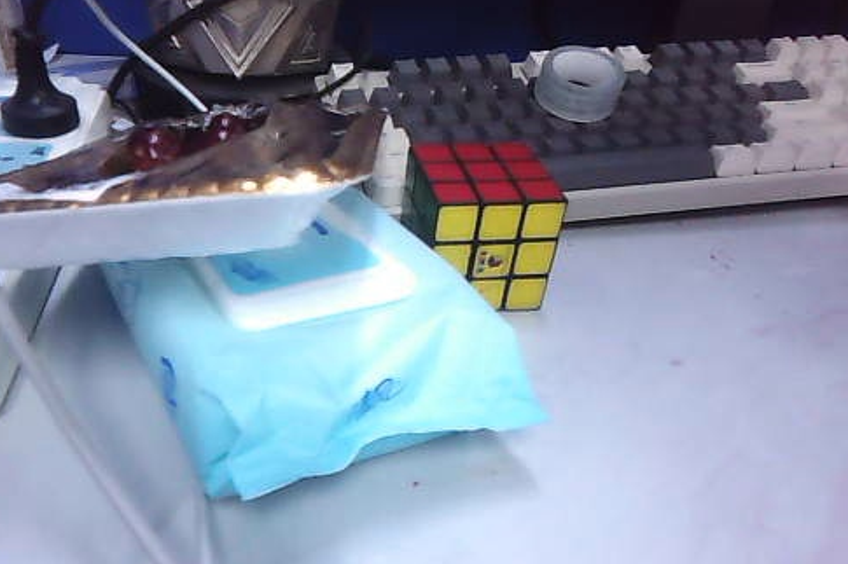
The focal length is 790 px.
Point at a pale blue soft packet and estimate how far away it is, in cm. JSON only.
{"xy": [278, 405], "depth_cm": 23.7}
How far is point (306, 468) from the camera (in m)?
0.242
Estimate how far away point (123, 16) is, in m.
0.587
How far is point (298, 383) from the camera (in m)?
0.242
